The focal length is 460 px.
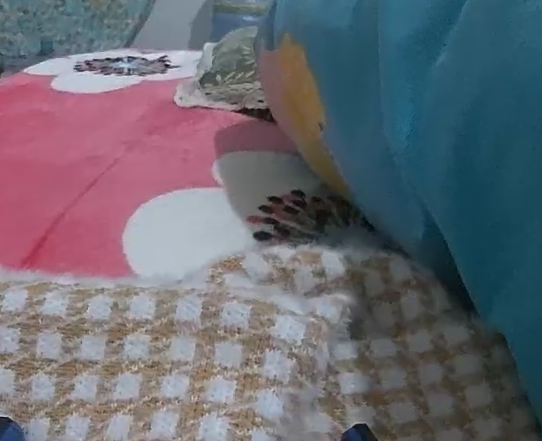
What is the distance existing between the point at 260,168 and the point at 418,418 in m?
0.292

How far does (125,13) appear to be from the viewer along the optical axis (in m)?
2.002

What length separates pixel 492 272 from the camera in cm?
15.6

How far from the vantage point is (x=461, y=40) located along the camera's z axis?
149 millimetres

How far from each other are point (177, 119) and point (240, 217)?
0.206 metres

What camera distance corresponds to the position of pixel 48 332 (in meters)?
0.145

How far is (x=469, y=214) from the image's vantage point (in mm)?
161

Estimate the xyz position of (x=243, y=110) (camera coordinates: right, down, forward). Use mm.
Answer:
(-29, -132, 546)

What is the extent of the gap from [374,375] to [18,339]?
5.29 inches

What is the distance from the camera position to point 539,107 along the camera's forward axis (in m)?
0.122

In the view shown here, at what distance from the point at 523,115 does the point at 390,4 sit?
0.305ft

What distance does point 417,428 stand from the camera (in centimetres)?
15.1

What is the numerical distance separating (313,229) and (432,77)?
183mm

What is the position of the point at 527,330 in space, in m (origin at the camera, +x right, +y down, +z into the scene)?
(0.090, 0.032, 0.139)

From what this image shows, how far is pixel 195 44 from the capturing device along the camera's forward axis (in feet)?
6.887

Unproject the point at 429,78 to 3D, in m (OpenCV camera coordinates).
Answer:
(0.063, -0.057, 0.170)

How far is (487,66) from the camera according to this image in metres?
0.139

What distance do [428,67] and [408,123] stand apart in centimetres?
2.5
